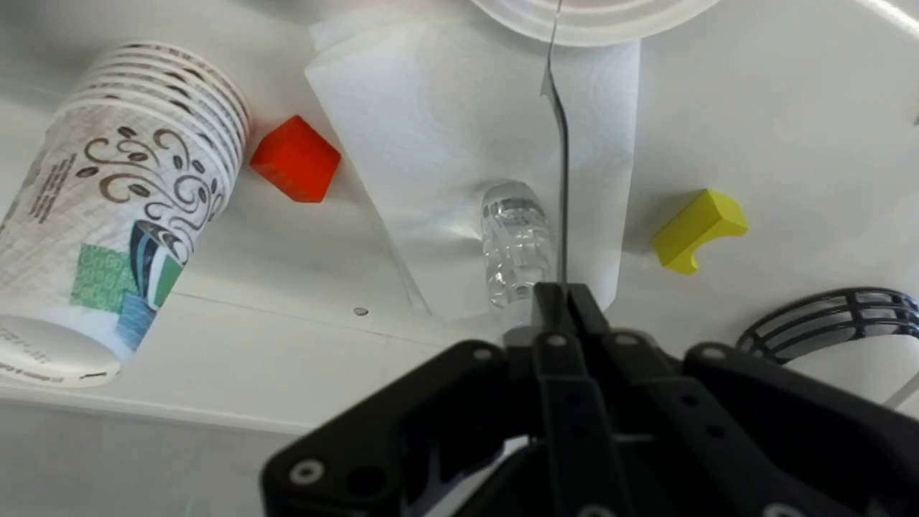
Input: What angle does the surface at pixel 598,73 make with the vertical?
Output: 79°.
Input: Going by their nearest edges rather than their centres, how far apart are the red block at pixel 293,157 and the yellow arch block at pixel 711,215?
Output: 9.7 inches.
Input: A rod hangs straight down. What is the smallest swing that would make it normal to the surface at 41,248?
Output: 82°.
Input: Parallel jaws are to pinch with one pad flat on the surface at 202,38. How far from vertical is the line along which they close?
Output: 0°.
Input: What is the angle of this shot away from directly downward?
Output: 50°.
